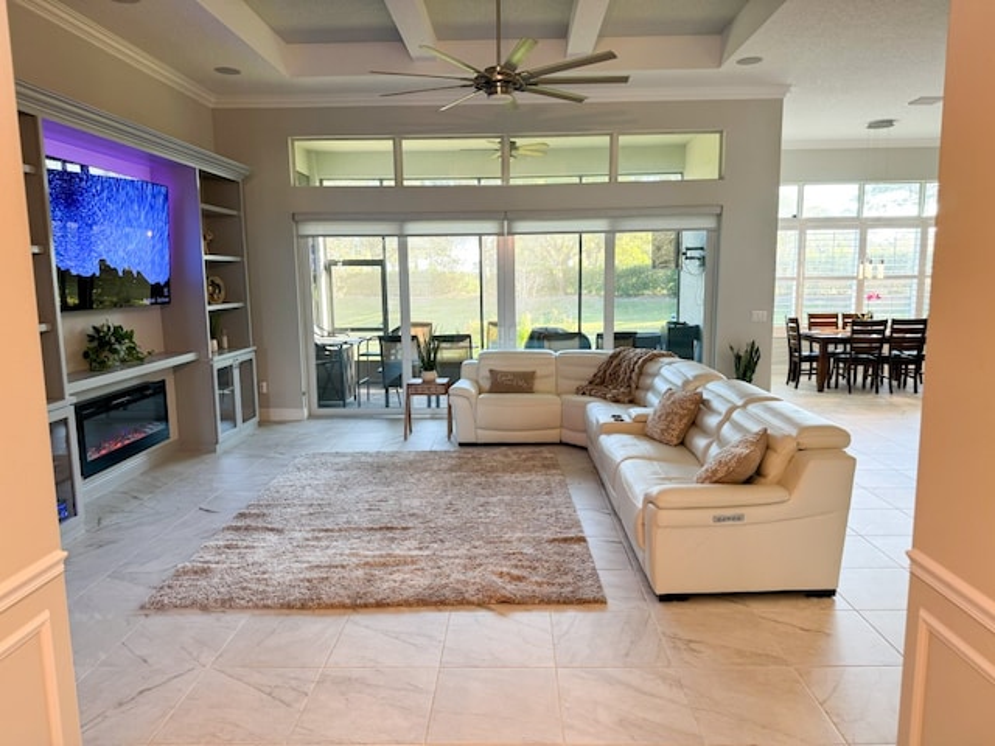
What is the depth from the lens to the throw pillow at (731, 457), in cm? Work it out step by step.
Opposite edges: (696, 482), (767, 439)
Real size across the line of sight ≈ 41.3 cm
Size in pixels = √((767 - 696)² + (482 - 439)²) = 83 px
Focal length ≈ 640 px
Distance from the camera = focal length · real size / size in pixels = 640 · 41.3 / 83 = 318.5 cm
